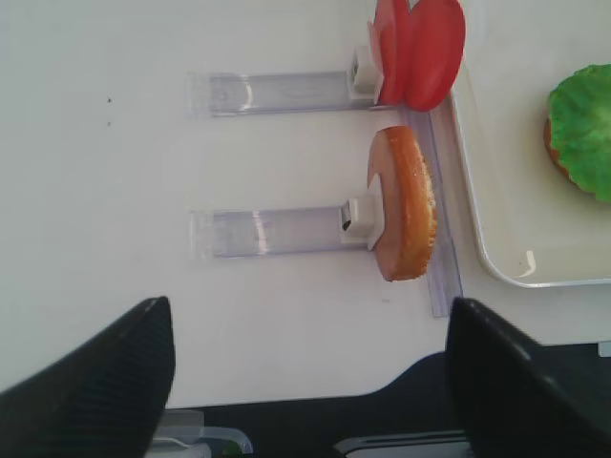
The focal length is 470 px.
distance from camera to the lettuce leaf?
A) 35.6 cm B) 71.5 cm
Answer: A
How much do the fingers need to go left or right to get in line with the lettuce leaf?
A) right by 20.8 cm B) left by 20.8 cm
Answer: A
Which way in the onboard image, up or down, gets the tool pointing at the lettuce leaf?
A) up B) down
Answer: A
